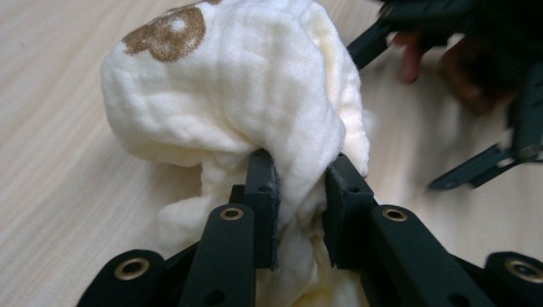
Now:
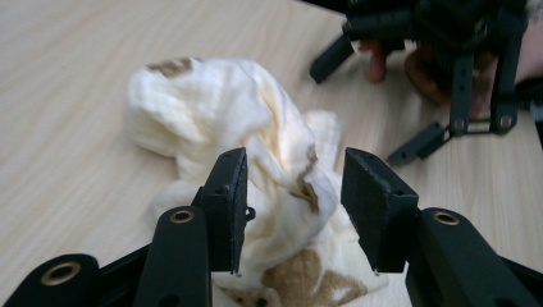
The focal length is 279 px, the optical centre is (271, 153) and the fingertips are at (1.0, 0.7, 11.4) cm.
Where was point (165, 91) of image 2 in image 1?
[167, 88]
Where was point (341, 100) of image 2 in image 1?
[369, 102]
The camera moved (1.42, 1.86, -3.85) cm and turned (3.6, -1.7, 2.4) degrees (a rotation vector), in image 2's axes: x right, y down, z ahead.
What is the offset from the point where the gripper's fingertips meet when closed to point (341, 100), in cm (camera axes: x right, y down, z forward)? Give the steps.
In image 1: (369, 102)
Lens distortion: small
With the camera's turn undone = (369, 102) rotated by (-3.6, 1.7, -2.4) degrees = (376, 115)
Disparity in x = 376 − 341 = 35 px
Pixels from centre = 376 − 271 = 105 px
Depth = (focal length × move right − pixels from centre × move ahead) / disparity = (279 × 1.42 − 105 × (-3.85)) / 35 = (396.18 − (-404.25)) / 35 = 800.43 / 35 = 22.9 cm
Right of the camera = (x − centre x) × depth / focal length = (341 − 271) × 22.9 / 279 = 5.7 cm
Down from the camera = (y − centre y) × depth / focal length = (100 − 153) × 22.9 / 279 = -4.4 cm
From the fingertips = (right, down, depth) − fingertips = (5.7, -4.4, 22.9) − (1.0, 0.7, 11.4) = (4.7, -5.1, 11.5) cm
Would the fingertips close on that exact spot? no
